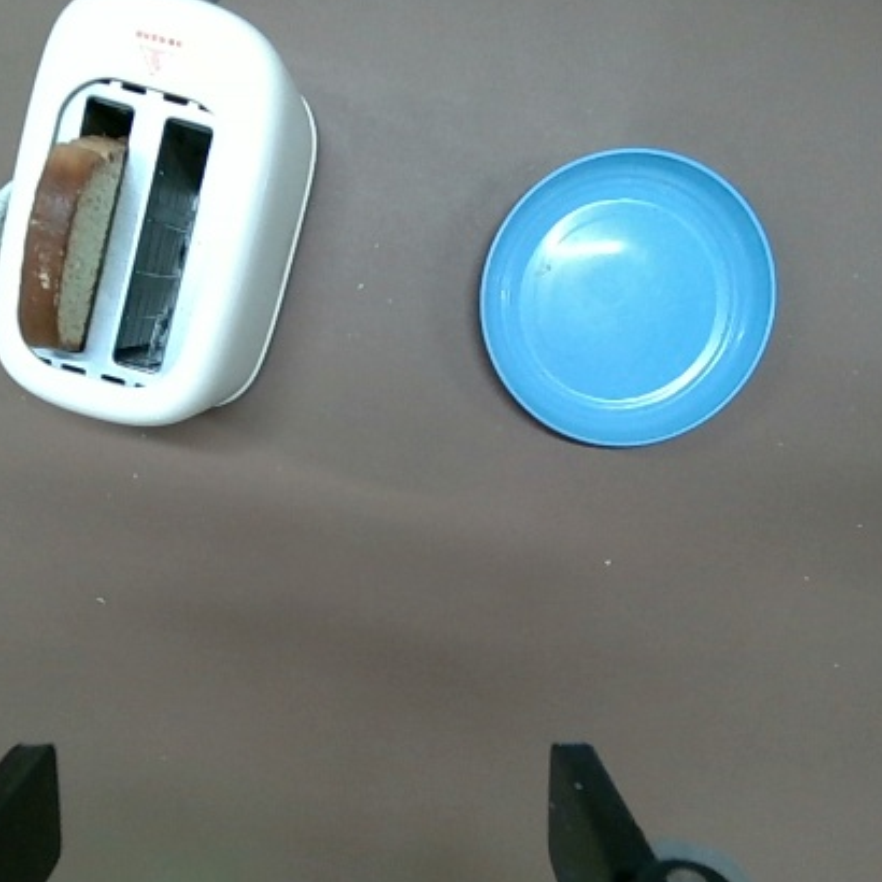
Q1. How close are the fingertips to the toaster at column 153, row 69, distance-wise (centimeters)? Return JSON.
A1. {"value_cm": 36.2}

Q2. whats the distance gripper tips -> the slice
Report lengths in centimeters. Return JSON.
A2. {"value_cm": 30.5}

